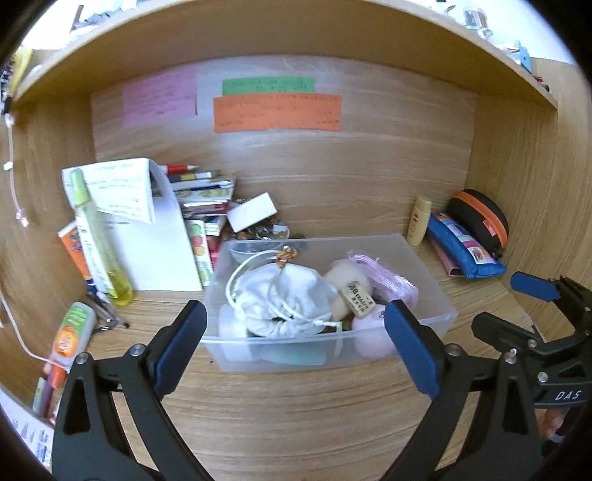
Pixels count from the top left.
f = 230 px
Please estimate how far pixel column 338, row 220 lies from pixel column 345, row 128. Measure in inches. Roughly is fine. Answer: About 7 in.
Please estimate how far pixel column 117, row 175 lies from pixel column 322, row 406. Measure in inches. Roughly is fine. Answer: About 13 in.
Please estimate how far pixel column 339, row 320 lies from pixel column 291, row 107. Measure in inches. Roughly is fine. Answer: About 12 in.
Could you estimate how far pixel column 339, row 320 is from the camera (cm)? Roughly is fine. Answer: About 24 cm.
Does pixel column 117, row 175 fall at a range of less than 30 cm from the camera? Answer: Yep.
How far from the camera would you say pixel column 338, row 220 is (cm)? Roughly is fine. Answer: About 43 cm.
